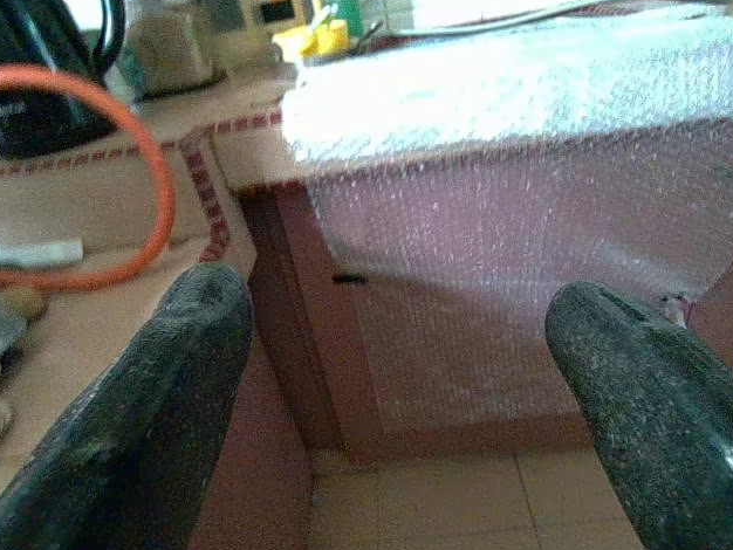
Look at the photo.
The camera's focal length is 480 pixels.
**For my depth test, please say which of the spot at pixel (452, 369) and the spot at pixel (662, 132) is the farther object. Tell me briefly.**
Looks like the spot at pixel (452, 369).

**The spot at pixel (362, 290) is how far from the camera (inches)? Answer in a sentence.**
It's 26.7 inches away.

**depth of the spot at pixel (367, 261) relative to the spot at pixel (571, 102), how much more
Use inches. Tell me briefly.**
Close to 6.2 inches.

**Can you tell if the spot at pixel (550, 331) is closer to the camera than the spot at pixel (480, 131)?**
Yes

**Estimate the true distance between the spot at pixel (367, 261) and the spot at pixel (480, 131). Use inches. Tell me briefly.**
roughly 9.0 inches

